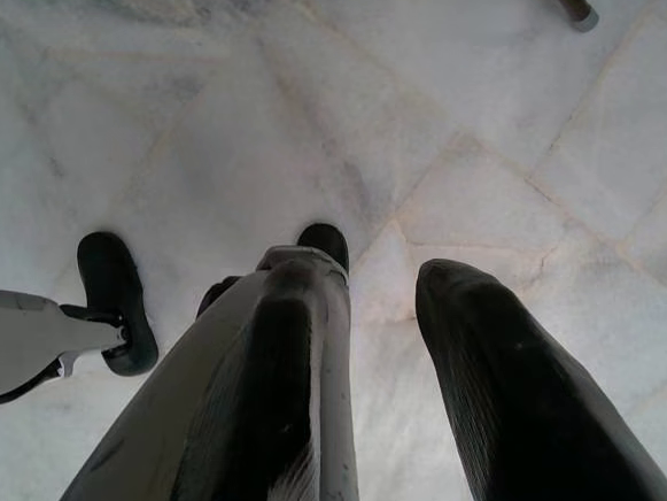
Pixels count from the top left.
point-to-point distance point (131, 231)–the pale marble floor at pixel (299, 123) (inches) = 10.8
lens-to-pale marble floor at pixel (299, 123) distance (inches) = 24.4
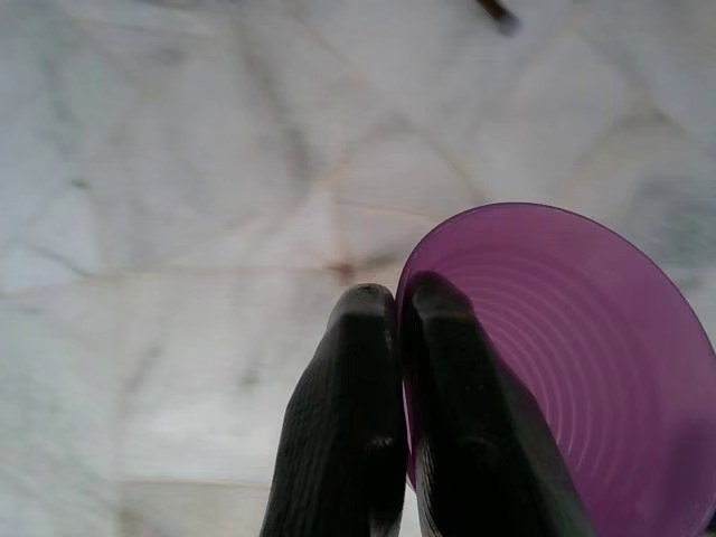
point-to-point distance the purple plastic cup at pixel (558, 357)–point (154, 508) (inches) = 32.2
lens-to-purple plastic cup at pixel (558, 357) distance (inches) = 5.1
